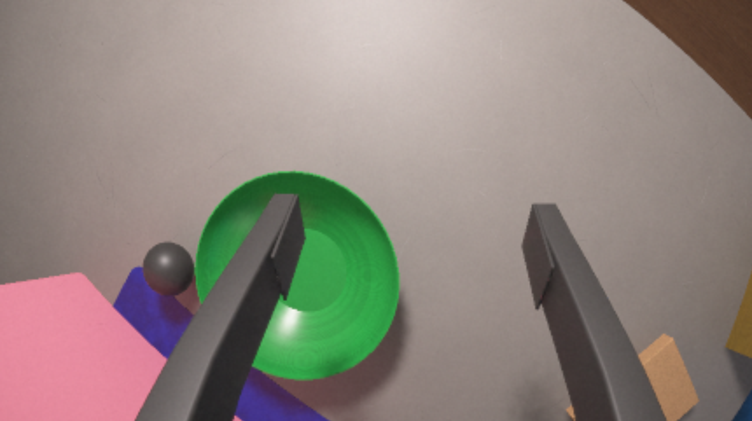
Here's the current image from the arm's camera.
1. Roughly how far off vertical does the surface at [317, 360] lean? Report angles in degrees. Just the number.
39
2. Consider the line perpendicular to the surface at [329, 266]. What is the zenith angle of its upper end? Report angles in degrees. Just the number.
0
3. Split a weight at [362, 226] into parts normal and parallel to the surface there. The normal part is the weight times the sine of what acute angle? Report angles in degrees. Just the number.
44
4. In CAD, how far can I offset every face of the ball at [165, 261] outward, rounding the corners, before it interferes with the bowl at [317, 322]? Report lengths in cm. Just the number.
1.9
